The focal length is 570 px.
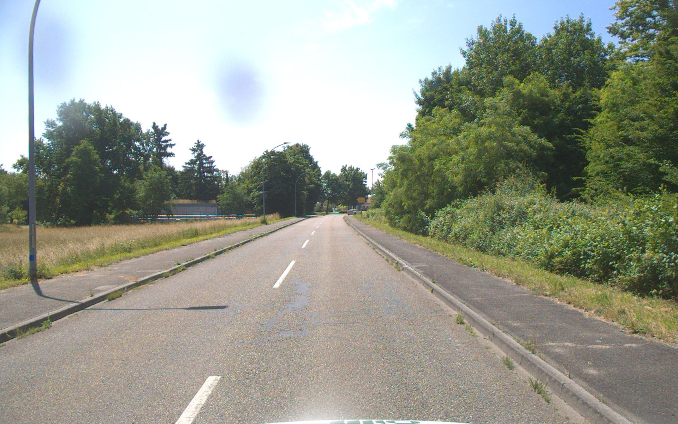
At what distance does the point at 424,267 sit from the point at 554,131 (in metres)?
27.6

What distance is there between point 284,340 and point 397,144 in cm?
3139

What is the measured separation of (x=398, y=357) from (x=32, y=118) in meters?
10.4

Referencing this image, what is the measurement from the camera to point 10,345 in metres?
6.87

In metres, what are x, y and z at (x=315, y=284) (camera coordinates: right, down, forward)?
(-0.59, 1.46, 11.48)

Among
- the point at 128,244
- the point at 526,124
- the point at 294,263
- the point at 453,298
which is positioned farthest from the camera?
the point at 526,124

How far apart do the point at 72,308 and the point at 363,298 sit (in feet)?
15.4

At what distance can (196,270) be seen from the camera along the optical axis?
15303mm

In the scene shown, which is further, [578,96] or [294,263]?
[578,96]

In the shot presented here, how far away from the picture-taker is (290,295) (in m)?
10.2

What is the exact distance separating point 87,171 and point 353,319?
255 feet

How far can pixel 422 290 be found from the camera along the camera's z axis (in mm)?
10944

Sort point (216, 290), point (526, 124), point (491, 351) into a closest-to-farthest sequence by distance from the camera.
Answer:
point (491, 351), point (216, 290), point (526, 124)

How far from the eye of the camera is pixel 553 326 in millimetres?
7007

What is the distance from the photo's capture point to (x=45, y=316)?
326 inches

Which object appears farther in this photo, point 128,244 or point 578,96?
point 578,96

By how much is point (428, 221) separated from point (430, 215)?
0.36 meters

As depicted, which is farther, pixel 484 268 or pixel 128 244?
pixel 128 244

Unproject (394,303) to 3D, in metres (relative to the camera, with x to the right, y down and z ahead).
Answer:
(0.83, 1.49, 9.34)

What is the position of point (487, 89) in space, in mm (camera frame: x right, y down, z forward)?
(9717, -7759, 38868)

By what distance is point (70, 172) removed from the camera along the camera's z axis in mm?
77345

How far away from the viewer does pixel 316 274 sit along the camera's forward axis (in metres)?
13.6

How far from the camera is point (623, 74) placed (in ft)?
99.1
